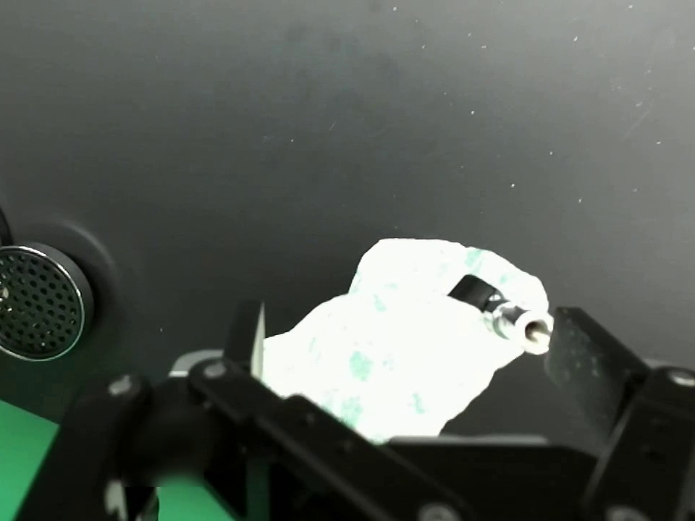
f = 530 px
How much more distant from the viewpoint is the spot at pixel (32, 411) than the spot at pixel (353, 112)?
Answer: about 8.4 centimetres
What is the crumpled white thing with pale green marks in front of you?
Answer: A cloth or paper towel
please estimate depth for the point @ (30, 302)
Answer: about 37.8 centimetres
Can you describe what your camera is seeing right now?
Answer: A black gripper is over a dark, speckled surface with a crumpled white cloth with pale green marks, a small black and silver metal fitting on it, and a round perforated object off to the left.
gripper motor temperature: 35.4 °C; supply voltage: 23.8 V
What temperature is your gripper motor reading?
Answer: My gripper motor is reading 35.4 °C.
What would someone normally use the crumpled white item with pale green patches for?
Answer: Wiping or drying things
